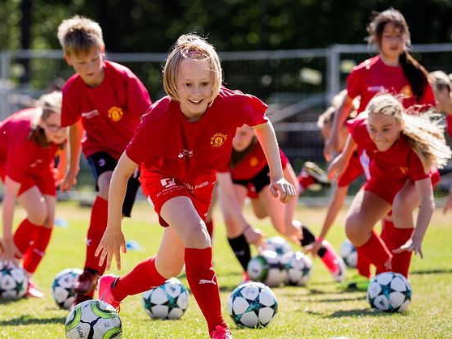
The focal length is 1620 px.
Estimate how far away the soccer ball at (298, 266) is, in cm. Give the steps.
Endpoints: (297, 251), (297, 286)
Actual span ≈ 33.3 cm
Span in the image = 286 − 251 = 35 px
Depth = focal length × actual span / span in the image = 1620 × 33.3 / 35 = 1541.3 cm
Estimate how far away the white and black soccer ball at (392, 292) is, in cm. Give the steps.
Endpoints: (366, 292), (412, 292)
Actual span ≈ 33.3 cm
Span in the image = 412 − 366 = 46 px
Depth = focal length × actual span / span in the image = 1620 × 33.3 / 46 = 1172.7 cm
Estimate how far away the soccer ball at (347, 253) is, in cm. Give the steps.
Endpoints: (341, 243), (356, 266)
Actual span ≈ 29.8 cm
Span in the image = √((356 − 341)² + (266 − 243)²) = 27 px
Depth = focal length × actual span / span in the image = 1620 × 29.8 / 27 = 1788.0 cm
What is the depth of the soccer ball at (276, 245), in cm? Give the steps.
Endpoints: (265, 240), (292, 250)
Actual span ≈ 28.7 cm
Span in the image = √((292 − 265)² + (250 − 240)²) = 29 px
Depth = focal length × actual span / span in the image = 1620 × 28.7 / 29 = 1603.2 cm
